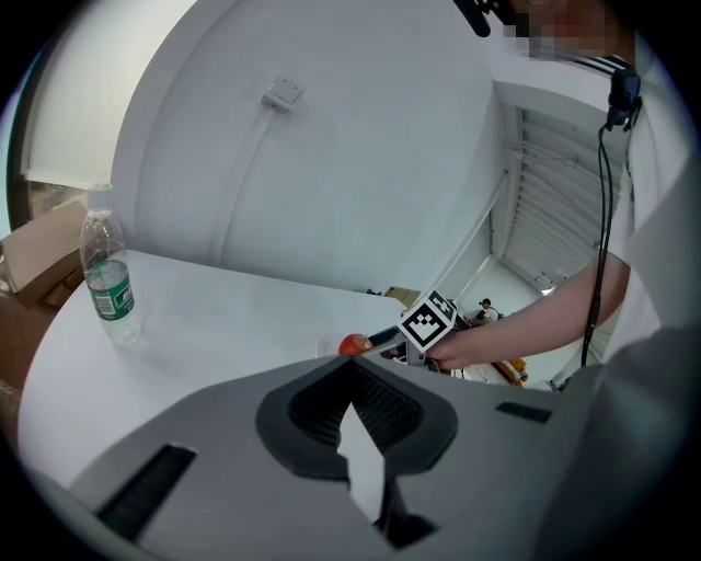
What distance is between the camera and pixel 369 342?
1.129 feet

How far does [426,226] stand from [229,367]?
3.764 ft

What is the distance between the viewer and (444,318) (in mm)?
221

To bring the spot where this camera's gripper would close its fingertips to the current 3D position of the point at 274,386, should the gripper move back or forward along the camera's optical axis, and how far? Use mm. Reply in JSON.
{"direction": "back", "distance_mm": 45}

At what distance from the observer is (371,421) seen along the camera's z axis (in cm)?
8.1

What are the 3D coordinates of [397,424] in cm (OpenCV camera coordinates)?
(2.2, 7.1, 6.3)

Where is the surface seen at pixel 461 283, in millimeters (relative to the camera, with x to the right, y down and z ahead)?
(2854, 103, 3810)

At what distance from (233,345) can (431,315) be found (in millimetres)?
340

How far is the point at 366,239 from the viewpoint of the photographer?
76.2 cm

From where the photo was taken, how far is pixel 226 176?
0.331m

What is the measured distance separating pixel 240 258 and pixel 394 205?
0.680 m

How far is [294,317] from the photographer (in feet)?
1.311

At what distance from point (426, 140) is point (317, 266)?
75.9cm

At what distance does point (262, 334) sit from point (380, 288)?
900mm

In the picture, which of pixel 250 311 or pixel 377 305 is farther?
pixel 377 305

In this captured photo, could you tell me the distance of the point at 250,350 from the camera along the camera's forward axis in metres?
0.266

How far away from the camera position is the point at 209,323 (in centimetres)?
25.3

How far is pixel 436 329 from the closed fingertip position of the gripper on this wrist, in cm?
16.5

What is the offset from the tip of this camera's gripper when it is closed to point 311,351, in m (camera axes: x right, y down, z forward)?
(-0.095, 0.106, 0.234)

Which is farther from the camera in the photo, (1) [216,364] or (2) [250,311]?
(2) [250,311]

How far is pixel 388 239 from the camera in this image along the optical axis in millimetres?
851

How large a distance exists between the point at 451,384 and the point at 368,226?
71.3 cm

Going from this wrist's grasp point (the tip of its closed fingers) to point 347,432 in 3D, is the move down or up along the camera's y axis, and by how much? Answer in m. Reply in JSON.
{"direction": "down", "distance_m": 0.217}

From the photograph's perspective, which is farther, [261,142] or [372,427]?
[261,142]

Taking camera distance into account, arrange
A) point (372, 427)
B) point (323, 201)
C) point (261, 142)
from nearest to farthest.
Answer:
point (372, 427) → point (261, 142) → point (323, 201)

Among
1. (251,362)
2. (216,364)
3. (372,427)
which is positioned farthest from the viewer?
(251,362)

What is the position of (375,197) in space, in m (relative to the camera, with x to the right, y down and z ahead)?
(0.099, -0.338, 0.639)
